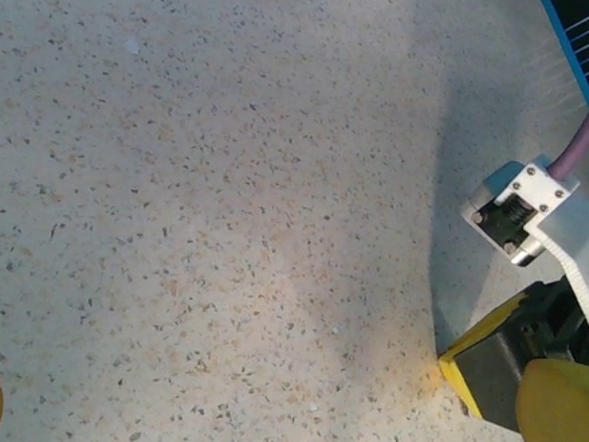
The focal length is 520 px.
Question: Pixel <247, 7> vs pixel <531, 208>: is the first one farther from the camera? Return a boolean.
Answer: true

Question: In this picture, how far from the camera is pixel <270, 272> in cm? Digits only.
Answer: 25.9

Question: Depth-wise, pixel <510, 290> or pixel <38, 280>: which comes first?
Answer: pixel <38, 280>

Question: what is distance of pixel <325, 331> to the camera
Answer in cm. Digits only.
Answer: 27.1

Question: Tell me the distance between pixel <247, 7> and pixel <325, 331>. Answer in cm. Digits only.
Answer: 19.6

